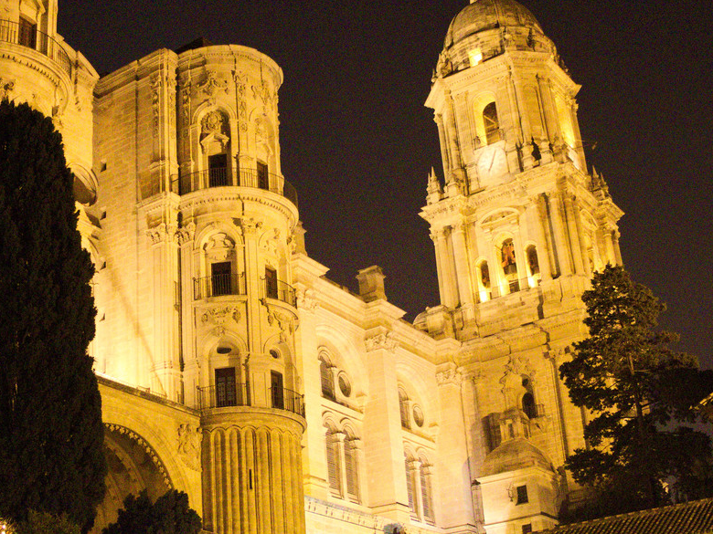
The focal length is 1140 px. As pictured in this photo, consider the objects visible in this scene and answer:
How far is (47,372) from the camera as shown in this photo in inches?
855

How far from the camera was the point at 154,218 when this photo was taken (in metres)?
33.9

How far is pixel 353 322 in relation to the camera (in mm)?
46354

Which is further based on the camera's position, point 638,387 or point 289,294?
point 638,387

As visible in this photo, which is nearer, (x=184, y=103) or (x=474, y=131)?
(x=184, y=103)

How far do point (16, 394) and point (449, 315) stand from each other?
112 feet

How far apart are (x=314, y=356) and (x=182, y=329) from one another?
38.6ft

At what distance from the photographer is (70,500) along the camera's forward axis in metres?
20.9

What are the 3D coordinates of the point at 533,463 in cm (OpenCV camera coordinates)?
(672, 755, 4495)

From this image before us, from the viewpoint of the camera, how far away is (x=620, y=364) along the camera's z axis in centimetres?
4084

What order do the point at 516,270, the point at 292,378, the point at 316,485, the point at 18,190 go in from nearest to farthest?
the point at 18,190 → the point at 292,378 → the point at 316,485 → the point at 516,270

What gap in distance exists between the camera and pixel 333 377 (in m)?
45.4

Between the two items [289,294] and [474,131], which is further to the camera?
[474,131]

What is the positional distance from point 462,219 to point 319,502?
65.9ft

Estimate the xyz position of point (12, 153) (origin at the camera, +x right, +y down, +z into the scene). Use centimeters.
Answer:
(-726, -240, 2348)

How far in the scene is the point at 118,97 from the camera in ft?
121

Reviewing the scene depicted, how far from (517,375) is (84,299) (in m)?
29.9

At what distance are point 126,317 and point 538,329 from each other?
22468mm

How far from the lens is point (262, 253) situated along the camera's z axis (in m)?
33.5

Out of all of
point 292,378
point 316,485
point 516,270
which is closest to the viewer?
point 292,378

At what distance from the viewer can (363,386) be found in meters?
46.0

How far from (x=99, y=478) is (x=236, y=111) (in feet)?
52.6

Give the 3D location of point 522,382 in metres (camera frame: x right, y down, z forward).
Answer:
(7.00, 4.92, 49.90)
